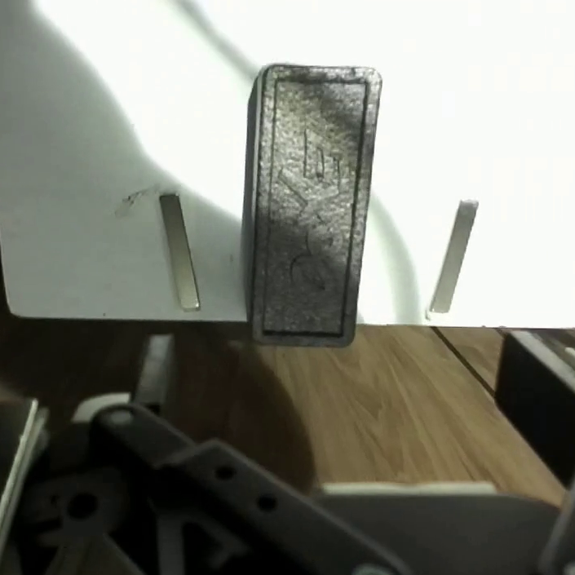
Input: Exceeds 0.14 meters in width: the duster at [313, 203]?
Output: No
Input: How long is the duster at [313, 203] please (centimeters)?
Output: I'd say 12.7 centimeters.
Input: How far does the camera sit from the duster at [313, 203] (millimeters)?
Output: The depth is 273 millimeters.
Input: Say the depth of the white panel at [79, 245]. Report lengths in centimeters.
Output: It's roughly 30.7 centimeters from the lens.
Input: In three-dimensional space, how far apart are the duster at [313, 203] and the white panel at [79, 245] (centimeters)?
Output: I'd say 12.2 centimeters.
